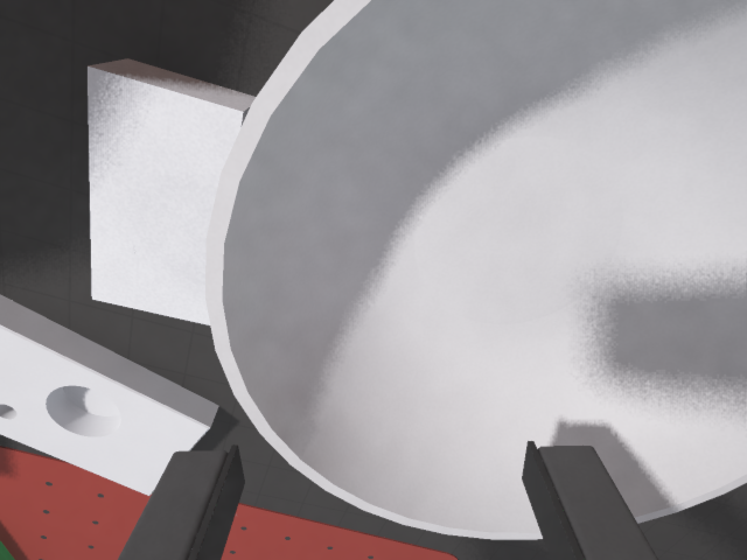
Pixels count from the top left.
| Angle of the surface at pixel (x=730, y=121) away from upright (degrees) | 47 |
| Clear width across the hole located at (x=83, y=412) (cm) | 2.2 |
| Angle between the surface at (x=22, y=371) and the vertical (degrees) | 90 |
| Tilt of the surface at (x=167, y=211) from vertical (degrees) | 90 |
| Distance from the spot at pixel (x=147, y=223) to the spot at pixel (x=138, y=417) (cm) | 7.3 |
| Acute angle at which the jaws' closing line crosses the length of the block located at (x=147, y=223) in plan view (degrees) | 72 |
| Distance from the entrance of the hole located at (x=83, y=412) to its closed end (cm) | 0.9 |
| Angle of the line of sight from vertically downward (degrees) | 30 |
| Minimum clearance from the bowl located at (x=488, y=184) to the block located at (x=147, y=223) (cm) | 1.2 |
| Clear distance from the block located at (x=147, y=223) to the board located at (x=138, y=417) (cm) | 3.1 |
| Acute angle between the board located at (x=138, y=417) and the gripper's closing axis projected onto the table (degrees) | 40 |
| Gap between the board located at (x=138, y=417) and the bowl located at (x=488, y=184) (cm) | 5.0 |
